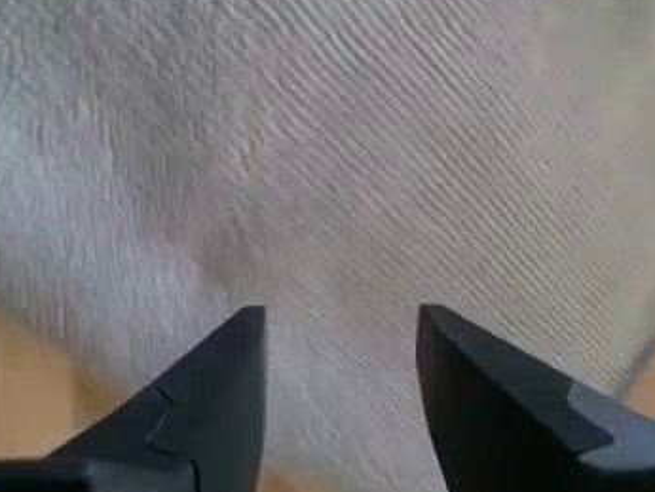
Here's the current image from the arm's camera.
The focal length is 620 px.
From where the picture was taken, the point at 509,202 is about 15.5 centimeters away.
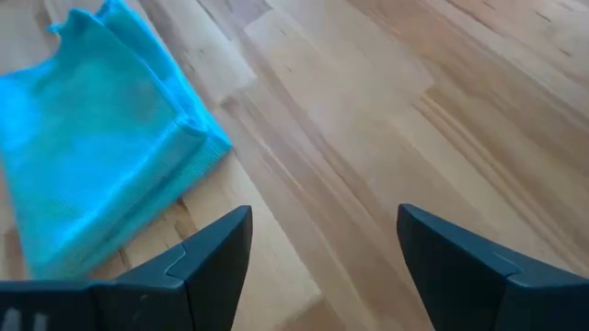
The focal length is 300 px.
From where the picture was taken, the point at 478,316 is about 6.6 centimeters away.
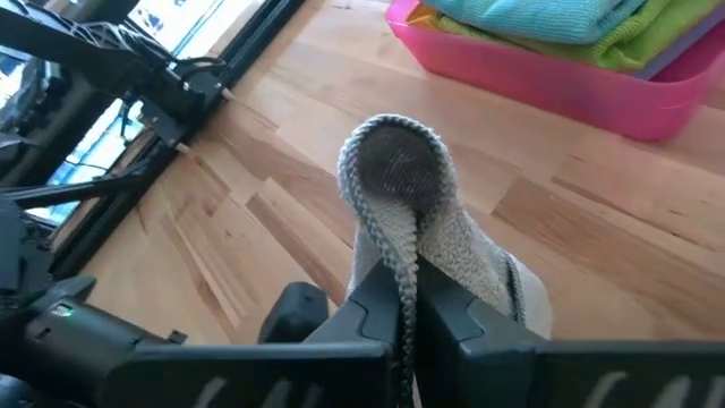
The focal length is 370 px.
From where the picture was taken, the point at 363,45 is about 46.2 centimeters away.
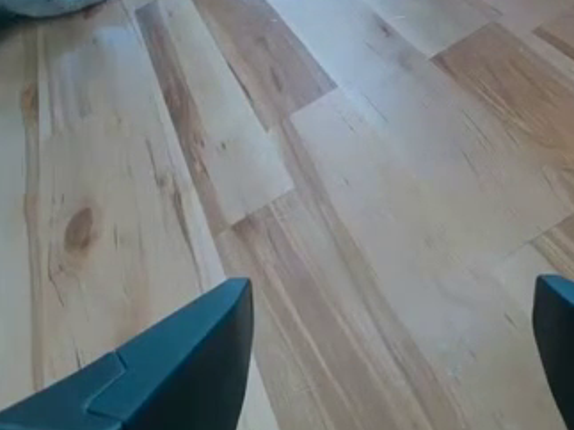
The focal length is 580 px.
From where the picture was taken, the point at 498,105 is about 24.0 centimeters away.
